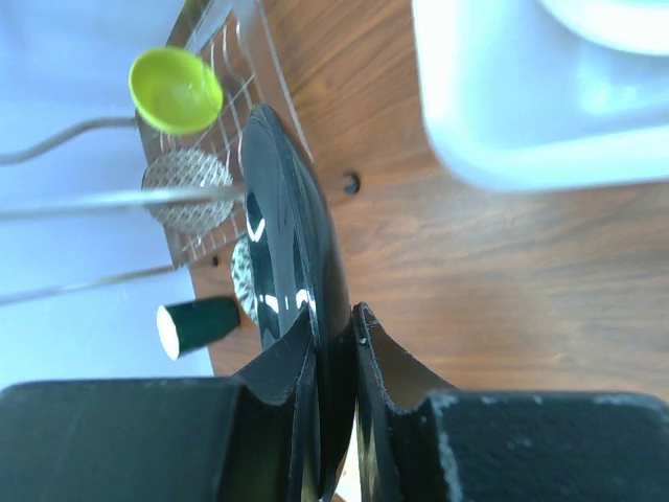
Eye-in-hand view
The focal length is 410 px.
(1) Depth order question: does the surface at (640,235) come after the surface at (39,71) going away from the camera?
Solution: No
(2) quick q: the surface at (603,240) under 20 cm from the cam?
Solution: No
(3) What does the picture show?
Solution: A black gripper holds a shiny dark, curved object above a wooden surface, with a white tub on one side and a wire rack holding a lime-green cup on the other.
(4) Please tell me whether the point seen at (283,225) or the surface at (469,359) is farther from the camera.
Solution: surface at (469,359)
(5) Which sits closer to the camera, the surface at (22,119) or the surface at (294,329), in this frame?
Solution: surface at (294,329)
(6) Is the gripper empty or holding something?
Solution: It is holding something.
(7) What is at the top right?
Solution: a white plastic tub
